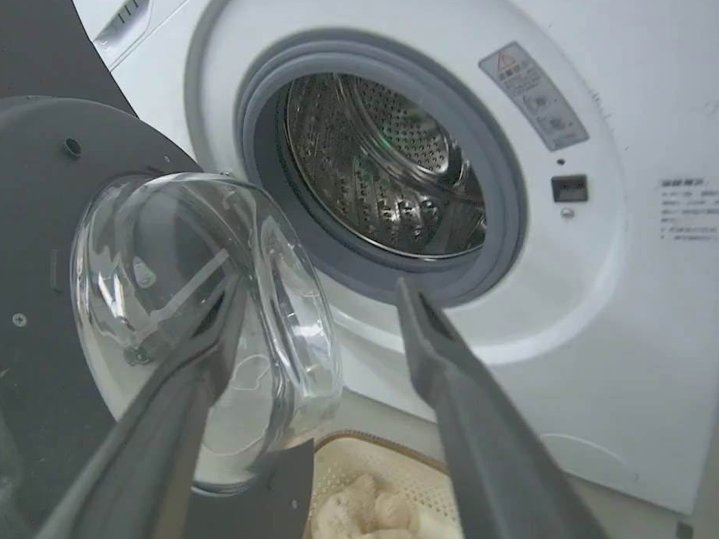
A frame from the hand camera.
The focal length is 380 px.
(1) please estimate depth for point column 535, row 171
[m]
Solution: Roughly 0.304 metres from the viewpoint.
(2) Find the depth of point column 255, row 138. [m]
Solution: It's about 0.445 metres away.
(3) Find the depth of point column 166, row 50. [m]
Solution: Depth: 0.387 metres.
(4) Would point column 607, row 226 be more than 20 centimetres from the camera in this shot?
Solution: yep
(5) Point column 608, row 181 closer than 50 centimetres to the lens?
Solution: yep
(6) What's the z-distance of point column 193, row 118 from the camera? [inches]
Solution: About 18.1 inches.
